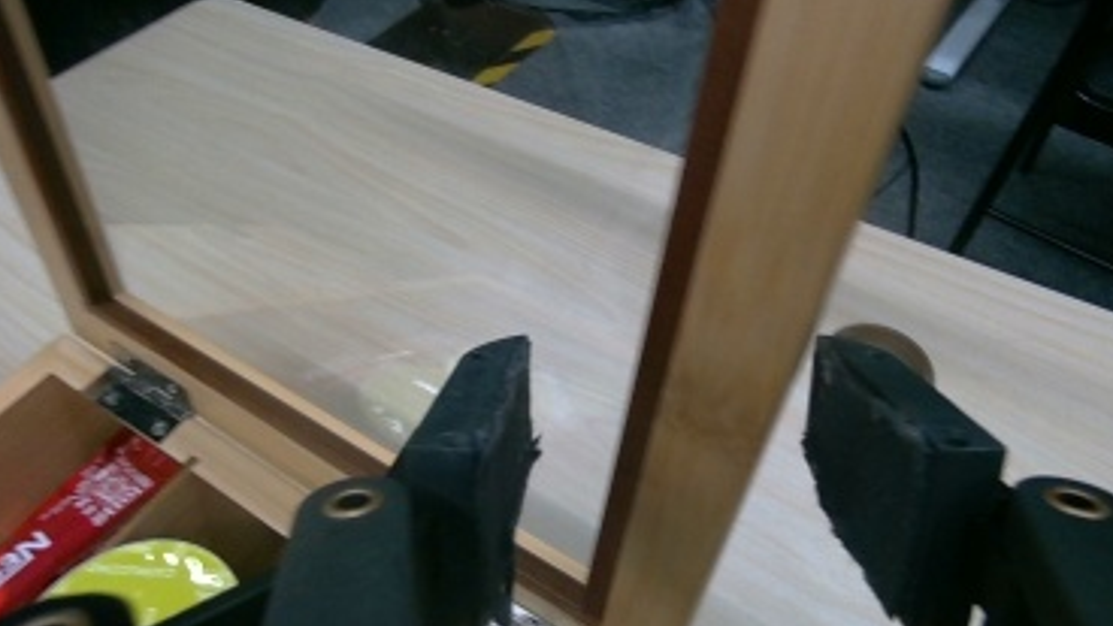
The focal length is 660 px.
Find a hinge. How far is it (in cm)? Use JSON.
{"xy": [140, 394], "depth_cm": 21.1}
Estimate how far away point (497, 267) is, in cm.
33.3
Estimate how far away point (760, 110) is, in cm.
8.0
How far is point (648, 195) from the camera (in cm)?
36.2
